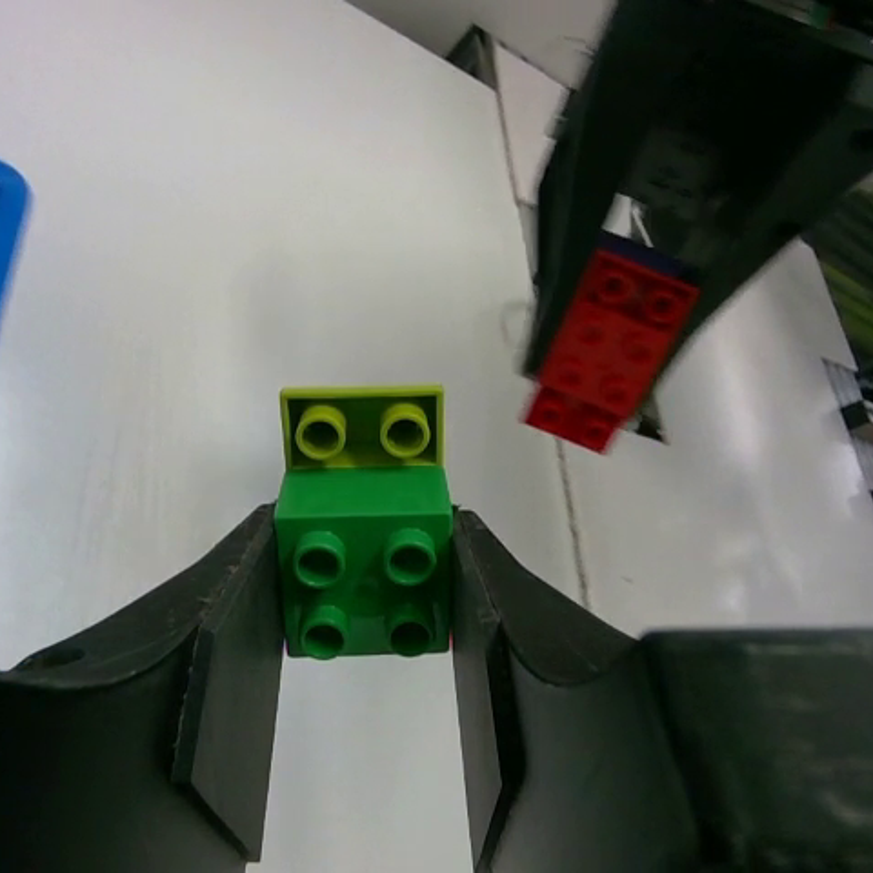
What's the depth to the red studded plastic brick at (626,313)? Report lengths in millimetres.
The depth is 223 mm.

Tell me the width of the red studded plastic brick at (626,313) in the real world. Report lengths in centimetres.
3.4 cm

